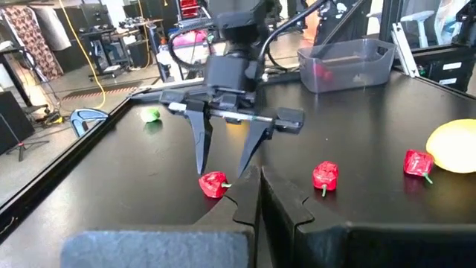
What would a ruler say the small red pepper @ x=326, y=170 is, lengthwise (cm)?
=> 4.0 cm
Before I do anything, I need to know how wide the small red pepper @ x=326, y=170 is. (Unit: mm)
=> 26 mm
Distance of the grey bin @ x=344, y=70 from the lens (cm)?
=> 52.1 cm
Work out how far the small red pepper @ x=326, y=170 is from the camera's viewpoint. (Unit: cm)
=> 27.5 cm
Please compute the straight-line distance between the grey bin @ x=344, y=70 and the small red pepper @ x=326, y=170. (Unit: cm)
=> 33.2 cm
